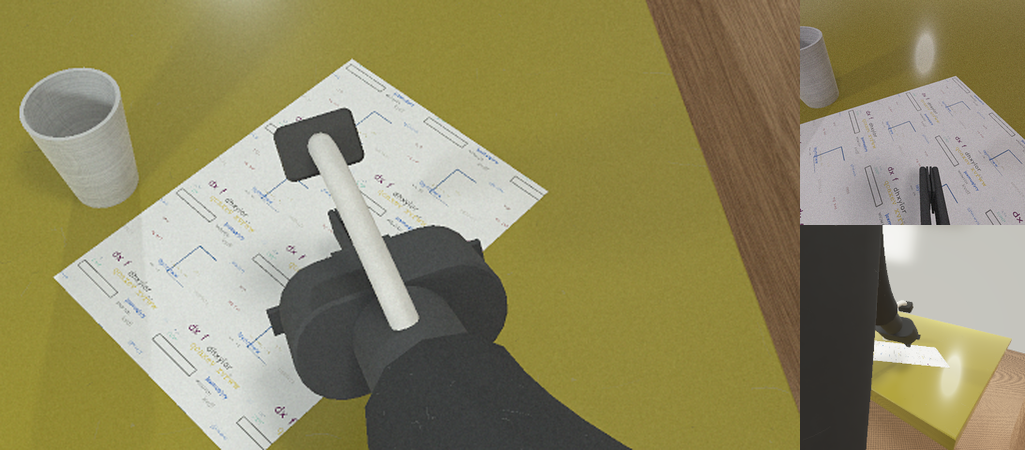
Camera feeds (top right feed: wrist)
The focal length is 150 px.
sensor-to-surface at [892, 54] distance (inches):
12.6
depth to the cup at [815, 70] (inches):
7.1
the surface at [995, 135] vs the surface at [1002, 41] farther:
surface at [1002, 41]
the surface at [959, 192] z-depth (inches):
6.1
